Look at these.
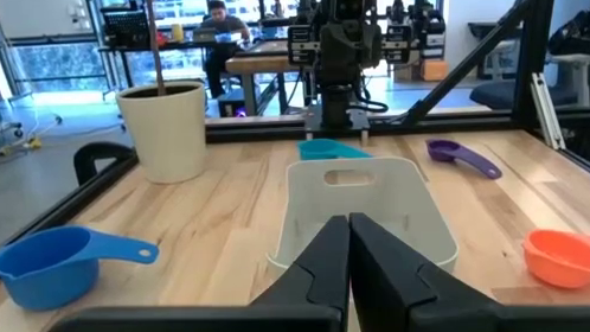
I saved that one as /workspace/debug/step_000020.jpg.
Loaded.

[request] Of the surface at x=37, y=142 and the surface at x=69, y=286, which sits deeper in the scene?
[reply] the surface at x=37, y=142
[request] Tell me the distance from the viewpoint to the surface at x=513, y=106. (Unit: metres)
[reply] 0.72 m
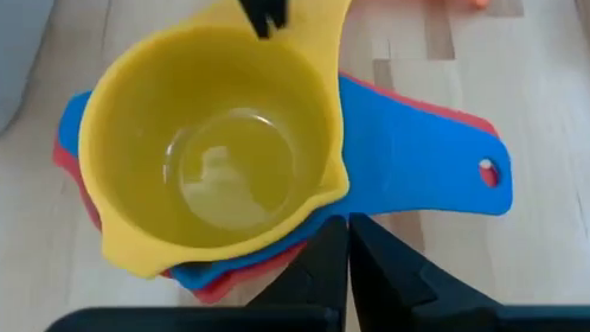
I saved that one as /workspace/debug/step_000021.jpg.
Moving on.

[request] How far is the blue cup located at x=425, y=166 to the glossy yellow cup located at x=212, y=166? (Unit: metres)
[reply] 0.08 m
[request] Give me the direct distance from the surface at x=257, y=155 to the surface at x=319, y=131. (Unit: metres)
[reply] 0.03 m
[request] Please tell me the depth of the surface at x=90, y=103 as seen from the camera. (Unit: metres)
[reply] 0.11 m
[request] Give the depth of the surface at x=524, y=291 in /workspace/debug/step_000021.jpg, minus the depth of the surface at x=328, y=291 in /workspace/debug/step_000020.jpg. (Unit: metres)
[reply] 0.10 m
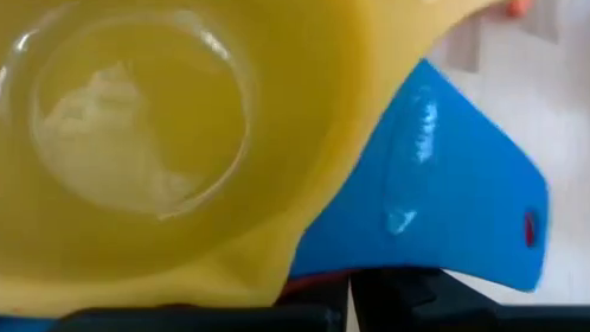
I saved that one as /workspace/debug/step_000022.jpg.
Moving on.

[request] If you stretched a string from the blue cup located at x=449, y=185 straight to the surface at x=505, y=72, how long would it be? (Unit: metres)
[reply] 0.10 m
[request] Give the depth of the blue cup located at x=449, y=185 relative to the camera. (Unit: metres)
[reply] 0.08 m
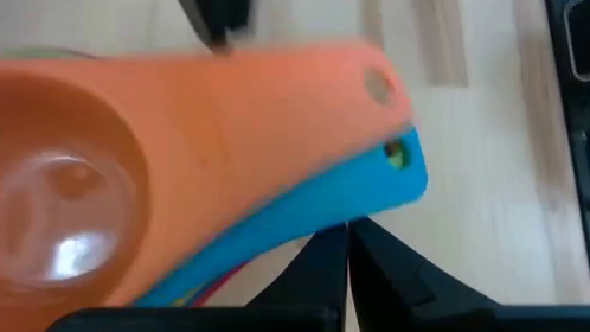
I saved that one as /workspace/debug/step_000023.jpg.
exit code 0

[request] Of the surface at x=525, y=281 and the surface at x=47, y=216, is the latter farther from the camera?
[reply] no
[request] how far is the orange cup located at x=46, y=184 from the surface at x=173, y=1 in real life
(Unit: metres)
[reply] 0.10 m
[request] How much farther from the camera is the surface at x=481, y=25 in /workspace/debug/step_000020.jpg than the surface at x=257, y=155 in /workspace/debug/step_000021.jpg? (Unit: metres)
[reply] 3.96 m
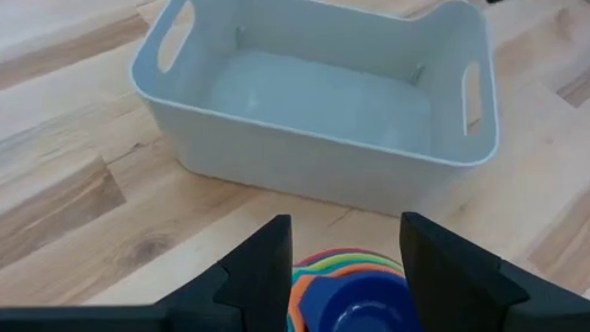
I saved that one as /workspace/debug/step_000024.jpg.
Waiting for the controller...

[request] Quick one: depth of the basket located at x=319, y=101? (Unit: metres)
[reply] 0.30 m
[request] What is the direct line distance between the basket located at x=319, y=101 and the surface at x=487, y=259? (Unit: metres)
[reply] 0.24 m
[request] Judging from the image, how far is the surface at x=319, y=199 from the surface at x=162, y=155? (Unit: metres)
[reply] 0.11 m
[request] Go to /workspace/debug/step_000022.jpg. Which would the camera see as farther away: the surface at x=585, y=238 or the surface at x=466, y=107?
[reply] the surface at x=585, y=238
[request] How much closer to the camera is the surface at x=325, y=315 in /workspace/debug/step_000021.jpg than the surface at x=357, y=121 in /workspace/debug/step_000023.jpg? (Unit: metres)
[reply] 0.07 m
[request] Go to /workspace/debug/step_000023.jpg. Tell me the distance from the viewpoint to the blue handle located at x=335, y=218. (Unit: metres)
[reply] 0.10 m
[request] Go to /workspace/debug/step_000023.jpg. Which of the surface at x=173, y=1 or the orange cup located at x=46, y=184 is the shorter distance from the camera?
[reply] the orange cup located at x=46, y=184
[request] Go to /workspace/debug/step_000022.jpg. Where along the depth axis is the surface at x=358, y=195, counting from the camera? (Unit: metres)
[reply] 0.07 m
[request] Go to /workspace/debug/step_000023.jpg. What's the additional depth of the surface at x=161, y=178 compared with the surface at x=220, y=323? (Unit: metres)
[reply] 0.05 m
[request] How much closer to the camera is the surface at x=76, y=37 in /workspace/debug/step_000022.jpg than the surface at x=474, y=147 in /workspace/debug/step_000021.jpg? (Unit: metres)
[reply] 0.04 m
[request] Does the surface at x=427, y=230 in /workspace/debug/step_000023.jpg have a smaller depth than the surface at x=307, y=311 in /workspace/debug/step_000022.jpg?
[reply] no
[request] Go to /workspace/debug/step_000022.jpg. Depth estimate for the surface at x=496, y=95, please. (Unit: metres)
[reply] 0.15 m
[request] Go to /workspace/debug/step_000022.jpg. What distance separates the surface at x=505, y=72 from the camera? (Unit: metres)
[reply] 0.15 m
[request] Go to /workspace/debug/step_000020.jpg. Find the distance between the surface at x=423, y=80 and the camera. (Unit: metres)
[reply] 4.11 m
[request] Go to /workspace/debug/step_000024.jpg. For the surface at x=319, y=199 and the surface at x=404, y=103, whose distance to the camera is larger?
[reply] the surface at x=404, y=103
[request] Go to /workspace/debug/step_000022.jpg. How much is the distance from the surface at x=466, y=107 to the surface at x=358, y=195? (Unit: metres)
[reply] 0.03 m
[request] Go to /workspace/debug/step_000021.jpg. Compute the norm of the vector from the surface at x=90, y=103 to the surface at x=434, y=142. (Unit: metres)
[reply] 0.11 m
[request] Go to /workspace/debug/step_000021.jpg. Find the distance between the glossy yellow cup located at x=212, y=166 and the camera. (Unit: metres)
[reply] 0.15 m
